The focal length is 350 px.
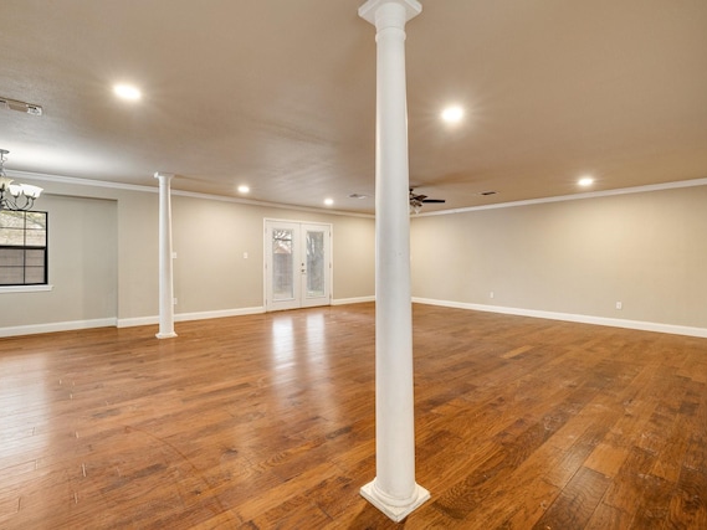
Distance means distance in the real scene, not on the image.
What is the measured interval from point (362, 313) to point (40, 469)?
244 inches

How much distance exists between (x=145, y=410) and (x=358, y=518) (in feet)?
6.98

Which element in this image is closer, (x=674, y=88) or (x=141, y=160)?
(x=674, y=88)

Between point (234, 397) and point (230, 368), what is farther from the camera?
point (230, 368)

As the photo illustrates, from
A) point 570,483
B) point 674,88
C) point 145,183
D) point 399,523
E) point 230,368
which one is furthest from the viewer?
point 145,183

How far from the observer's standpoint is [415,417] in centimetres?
277

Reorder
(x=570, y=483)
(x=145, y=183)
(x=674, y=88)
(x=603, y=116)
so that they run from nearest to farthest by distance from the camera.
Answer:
(x=570, y=483), (x=674, y=88), (x=603, y=116), (x=145, y=183)

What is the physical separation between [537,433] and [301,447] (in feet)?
5.52

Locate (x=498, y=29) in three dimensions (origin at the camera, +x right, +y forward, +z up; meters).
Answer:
(0.80, 1.94, 1.30)

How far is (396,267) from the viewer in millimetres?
1716

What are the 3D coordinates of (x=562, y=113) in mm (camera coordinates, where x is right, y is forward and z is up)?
(1799, 3056, 1308)

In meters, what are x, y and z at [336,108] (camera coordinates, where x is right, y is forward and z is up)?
(-0.15, 2.94, 1.32)

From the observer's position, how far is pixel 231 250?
7.38 m

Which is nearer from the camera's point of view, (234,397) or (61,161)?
(234,397)

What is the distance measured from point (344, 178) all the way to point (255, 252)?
3277mm

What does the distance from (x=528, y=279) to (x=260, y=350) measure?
5854 millimetres

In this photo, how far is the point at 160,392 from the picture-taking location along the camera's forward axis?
10.6 feet

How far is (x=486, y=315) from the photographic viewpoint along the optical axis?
7.57 m

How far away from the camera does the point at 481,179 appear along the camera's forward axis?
562 centimetres

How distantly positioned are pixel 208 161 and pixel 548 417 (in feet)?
15.4

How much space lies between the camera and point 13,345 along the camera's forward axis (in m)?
4.80

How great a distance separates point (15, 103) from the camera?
9.01ft

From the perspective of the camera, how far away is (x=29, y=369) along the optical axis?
3848mm
